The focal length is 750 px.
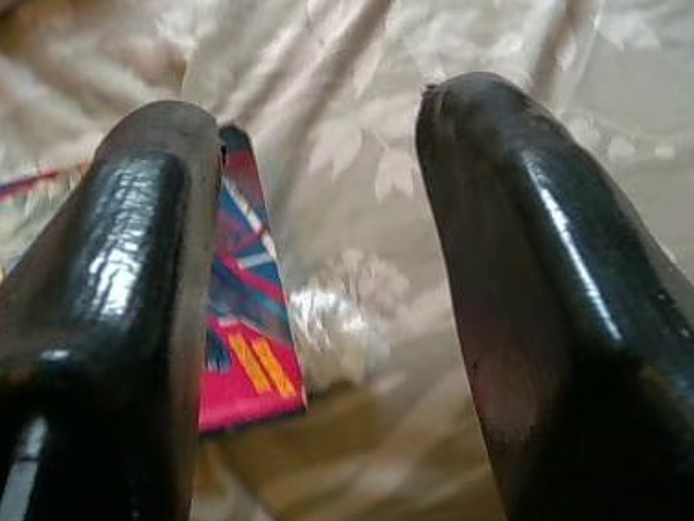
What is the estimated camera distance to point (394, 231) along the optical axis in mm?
388

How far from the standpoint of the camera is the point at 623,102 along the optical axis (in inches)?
16.70

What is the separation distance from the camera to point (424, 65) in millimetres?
436

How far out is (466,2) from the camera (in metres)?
0.457

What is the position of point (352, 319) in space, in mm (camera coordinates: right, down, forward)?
(2, 27, 351)

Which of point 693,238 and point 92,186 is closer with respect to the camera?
point 92,186

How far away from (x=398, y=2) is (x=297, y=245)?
18.1 centimetres

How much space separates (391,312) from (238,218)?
8.9 cm

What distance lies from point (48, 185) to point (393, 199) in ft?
0.597

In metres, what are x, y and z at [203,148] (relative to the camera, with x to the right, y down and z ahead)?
(-0.016, -0.013, 0.083)

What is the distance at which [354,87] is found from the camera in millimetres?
428

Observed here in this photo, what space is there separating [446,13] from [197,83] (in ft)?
0.528

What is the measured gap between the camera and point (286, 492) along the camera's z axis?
0.349 metres

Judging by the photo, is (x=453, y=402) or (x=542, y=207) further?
(x=453, y=402)

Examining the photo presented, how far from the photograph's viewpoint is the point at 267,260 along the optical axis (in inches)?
14.26

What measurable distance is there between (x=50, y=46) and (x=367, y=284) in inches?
9.80

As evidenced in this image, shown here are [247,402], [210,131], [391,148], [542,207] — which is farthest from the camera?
[391,148]

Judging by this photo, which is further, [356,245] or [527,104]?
[356,245]

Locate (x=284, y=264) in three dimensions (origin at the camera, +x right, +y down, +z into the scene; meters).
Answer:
(-0.032, 0.002, 0.380)

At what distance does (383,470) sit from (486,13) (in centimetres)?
27.8

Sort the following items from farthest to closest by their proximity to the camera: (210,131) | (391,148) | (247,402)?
(391,148)
(247,402)
(210,131)

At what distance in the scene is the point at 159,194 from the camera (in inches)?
2.69

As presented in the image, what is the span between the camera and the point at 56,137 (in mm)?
413
